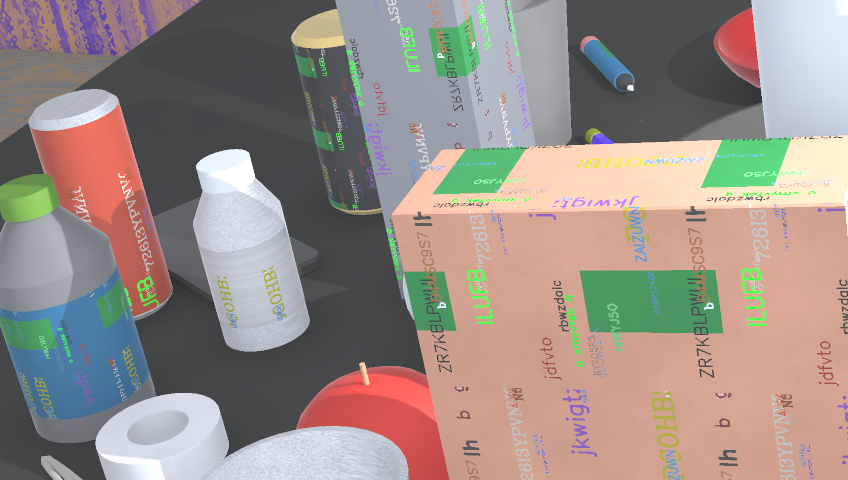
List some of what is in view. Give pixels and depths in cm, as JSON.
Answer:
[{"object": "bottle", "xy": [65, 315], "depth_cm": 84.3}]

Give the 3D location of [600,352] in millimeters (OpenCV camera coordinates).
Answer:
(63, 40, 589)

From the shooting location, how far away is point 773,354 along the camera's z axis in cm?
56.5

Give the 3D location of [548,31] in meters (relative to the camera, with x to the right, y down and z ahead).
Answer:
(0.080, -0.134, 1.060)

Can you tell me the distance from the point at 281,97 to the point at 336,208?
0.241 meters

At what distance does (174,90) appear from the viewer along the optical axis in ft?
4.485

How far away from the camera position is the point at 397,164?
2.973 ft

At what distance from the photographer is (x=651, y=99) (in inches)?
45.34

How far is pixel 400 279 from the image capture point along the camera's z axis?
94.3 centimetres

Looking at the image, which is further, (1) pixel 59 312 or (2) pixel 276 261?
(2) pixel 276 261

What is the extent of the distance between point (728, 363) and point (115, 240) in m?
0.488

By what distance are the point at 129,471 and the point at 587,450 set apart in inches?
11.33

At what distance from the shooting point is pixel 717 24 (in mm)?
1262

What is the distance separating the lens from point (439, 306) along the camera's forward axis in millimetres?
603

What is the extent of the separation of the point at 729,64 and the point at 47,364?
49.6cm

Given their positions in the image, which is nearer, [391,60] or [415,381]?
[415,381]

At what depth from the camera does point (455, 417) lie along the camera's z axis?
0.625m
